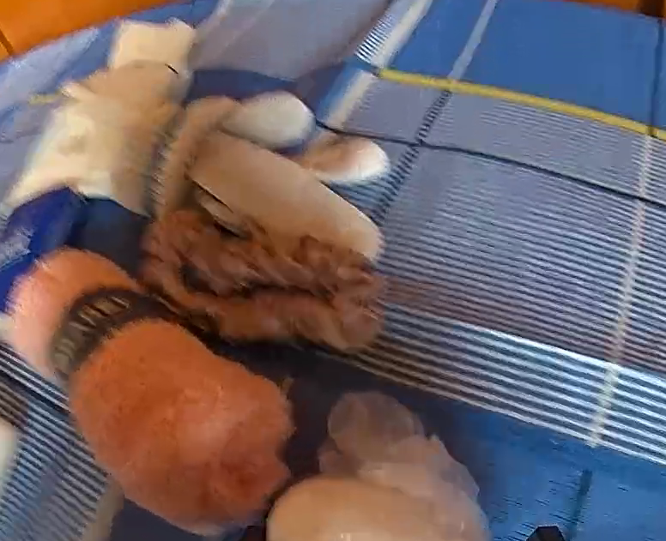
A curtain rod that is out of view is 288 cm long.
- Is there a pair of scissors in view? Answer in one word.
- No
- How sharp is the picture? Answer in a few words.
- Blurry, with motion blur
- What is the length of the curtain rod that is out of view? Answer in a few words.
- 288 cm
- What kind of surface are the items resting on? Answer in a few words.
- Blue plaid fabric
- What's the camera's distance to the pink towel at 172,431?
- 12.0 cm
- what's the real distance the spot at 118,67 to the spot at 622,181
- 25.5 cm
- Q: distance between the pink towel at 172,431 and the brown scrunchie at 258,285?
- 5.6 cm
